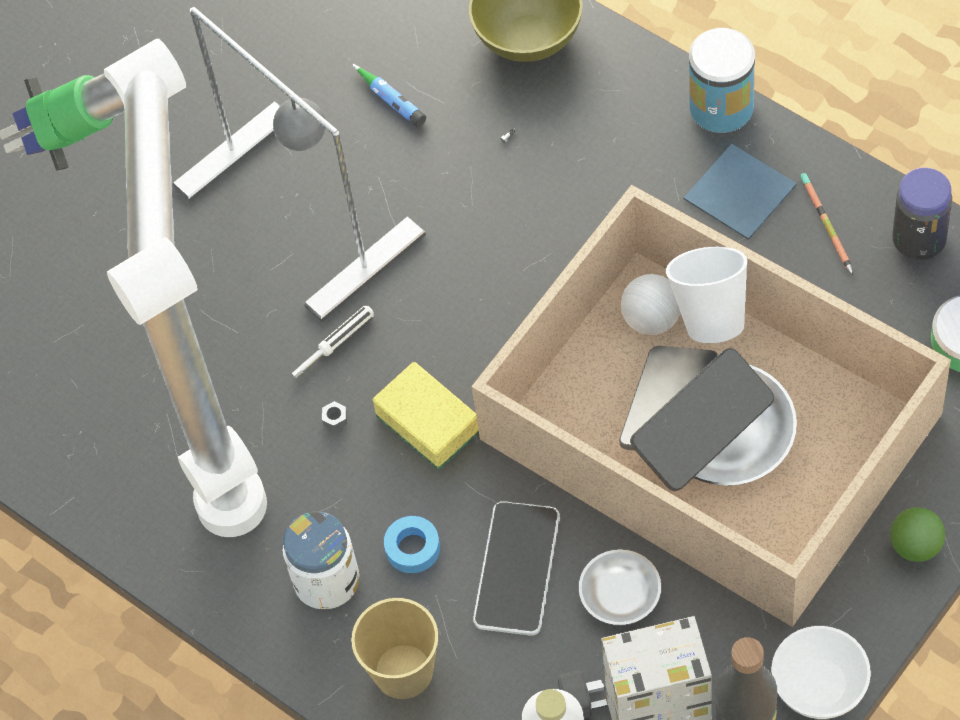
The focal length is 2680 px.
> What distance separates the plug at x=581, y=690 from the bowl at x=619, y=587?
Somewhere around 0.14 m.
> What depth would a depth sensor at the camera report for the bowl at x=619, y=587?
Looks like 2.81 m.
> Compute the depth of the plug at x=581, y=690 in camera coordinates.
Roughly 2.72 m.
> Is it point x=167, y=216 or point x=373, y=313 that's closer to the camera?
Point x=167, y=216 is nearer the lens.
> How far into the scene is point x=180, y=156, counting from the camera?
Around 3.13 m.
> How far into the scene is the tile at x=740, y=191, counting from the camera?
Estimated at 3.04 m.
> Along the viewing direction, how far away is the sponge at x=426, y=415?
2.89 m, roughly.
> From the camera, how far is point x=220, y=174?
It's roughly 3.10 m from the lens.
